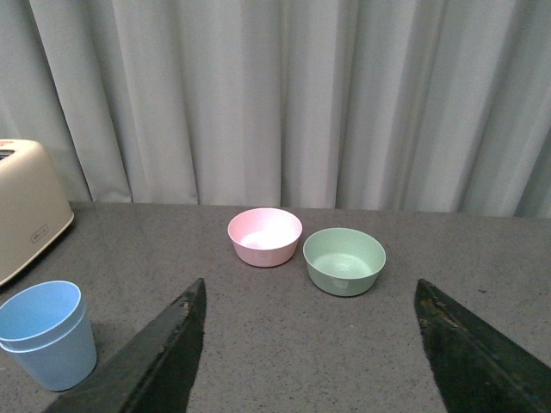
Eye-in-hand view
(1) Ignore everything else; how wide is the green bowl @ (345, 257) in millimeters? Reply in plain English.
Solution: Roughly 115 mm.
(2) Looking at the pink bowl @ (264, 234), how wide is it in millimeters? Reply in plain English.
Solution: 112 mm or so.
